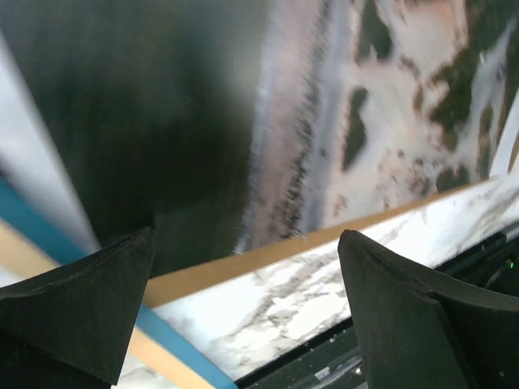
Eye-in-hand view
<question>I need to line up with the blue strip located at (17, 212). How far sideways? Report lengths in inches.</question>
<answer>3.7 left</answer>
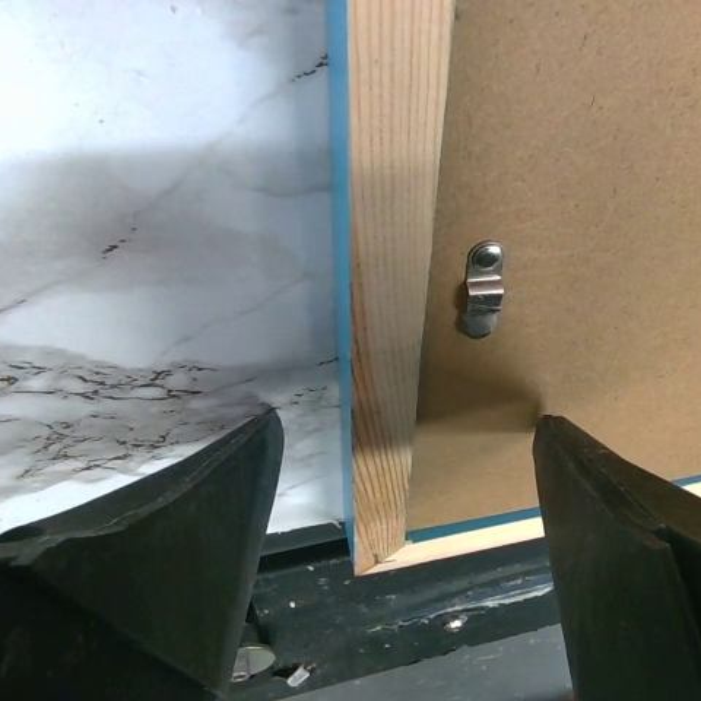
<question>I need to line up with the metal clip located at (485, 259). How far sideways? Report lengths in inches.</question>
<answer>0.7 right</answer>
